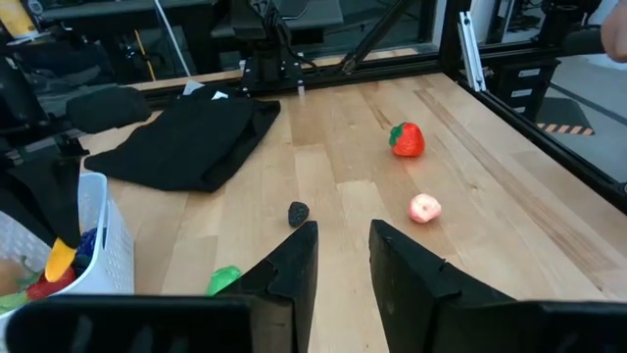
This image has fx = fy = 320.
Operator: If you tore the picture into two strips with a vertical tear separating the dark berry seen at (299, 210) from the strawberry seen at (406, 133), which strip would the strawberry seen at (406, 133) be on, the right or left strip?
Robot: right
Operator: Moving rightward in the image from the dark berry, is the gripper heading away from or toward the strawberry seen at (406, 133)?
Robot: toward
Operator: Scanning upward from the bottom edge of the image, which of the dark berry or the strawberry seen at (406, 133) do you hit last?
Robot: the strawberry
